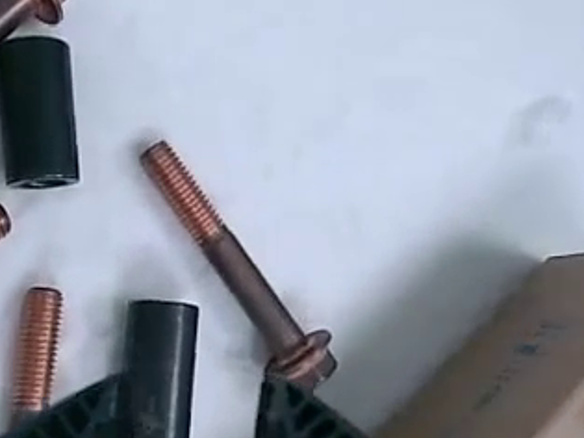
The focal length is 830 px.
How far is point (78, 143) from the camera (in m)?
0.210
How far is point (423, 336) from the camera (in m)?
0.246
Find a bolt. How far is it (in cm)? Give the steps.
Location: (236, 264)
Endpoints: (143, 167), (322, 380)
Size in the image = √((322 - 143)² + (380 - 167)²) = 278 px
Actual size ≈ 7.2 cm
Depth = focal length × actual size / size in the image = 830 × 7.2 / 278 = 21.5 cm
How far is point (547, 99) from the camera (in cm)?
27.0
